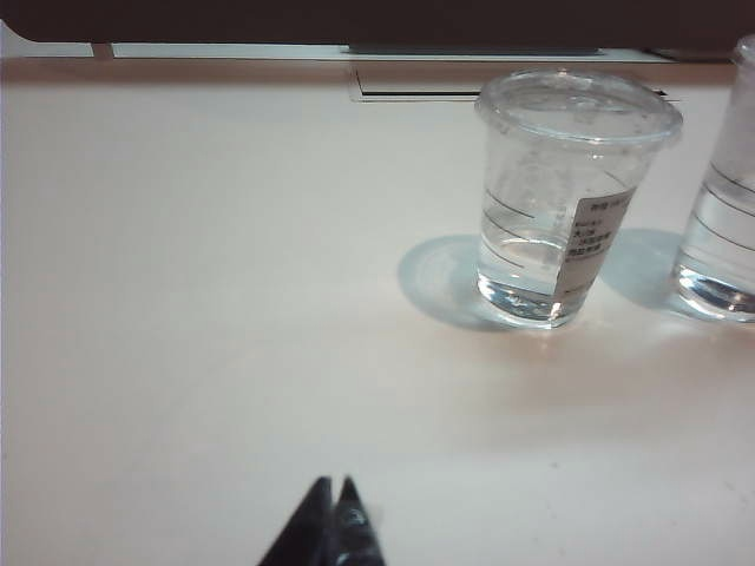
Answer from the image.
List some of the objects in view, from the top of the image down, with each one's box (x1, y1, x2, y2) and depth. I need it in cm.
1. clear plastic cup: [674, 35, 755, 322]; 31.2 cm
2. clear plastic cup: [475, 70, 682, 328]; 23.8 cm

